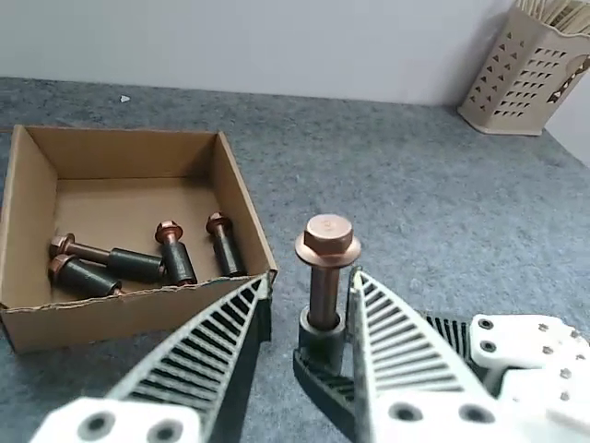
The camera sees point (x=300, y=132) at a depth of 0.487 metres.
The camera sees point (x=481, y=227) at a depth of 0.452 metres.
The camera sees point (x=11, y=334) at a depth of 0.220 metres.
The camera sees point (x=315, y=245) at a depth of 0.117 metres.
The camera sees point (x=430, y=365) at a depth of 0.092 metres.
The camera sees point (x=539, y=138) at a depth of 0.672 metres.
